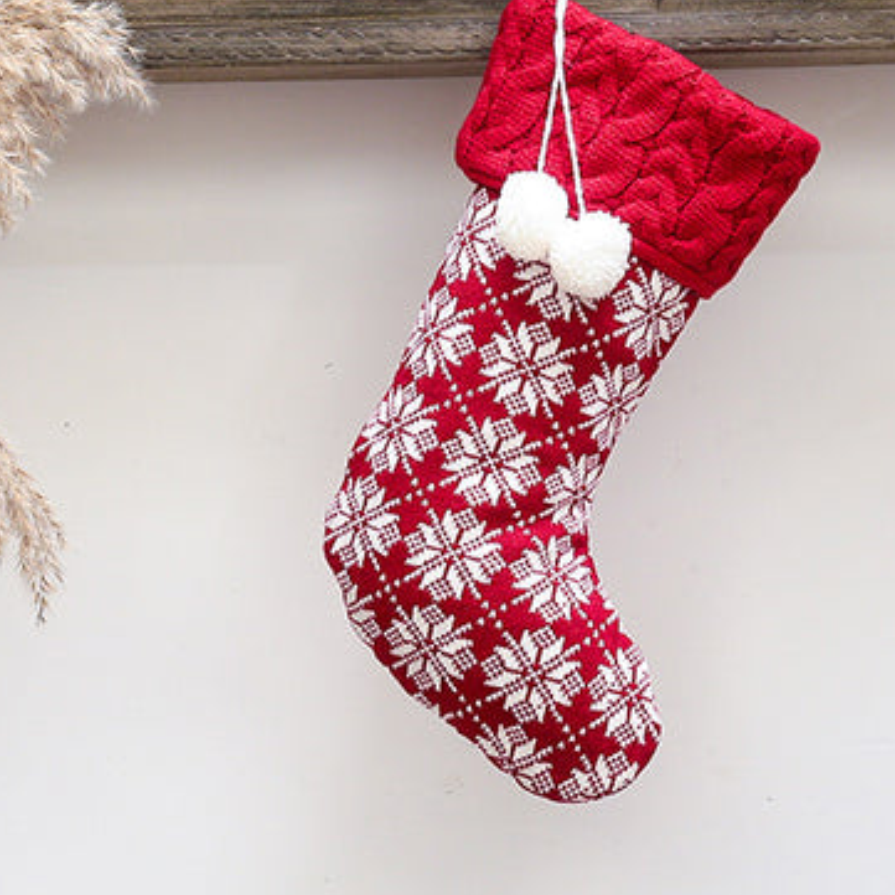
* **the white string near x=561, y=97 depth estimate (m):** 1.23
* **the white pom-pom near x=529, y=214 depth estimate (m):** 1.20
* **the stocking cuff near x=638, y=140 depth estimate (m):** 1.23
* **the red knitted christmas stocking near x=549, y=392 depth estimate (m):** 1.22
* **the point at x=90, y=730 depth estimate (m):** 1.36
